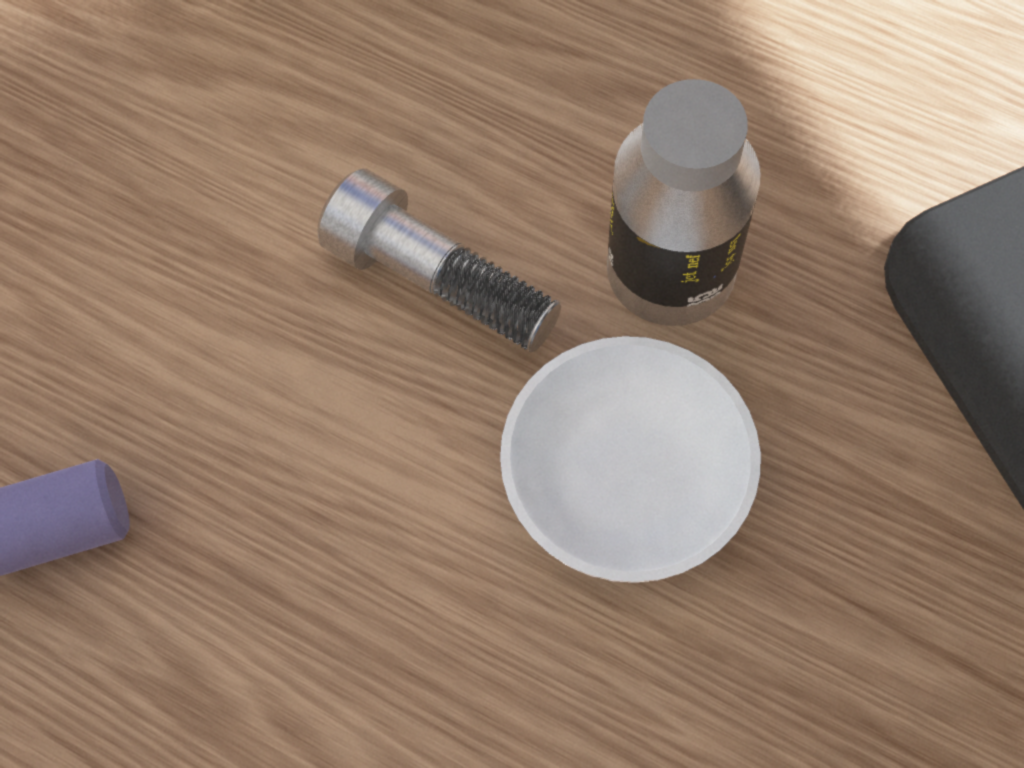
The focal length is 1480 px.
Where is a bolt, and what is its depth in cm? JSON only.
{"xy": [430, 258], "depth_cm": 48.7}
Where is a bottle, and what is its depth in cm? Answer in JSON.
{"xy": [682, 204], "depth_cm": 43.7}
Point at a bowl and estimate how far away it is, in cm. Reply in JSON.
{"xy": [630, 459], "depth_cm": 48.1}
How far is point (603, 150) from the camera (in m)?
0.53
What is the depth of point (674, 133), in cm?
42.6
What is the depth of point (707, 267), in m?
0.47
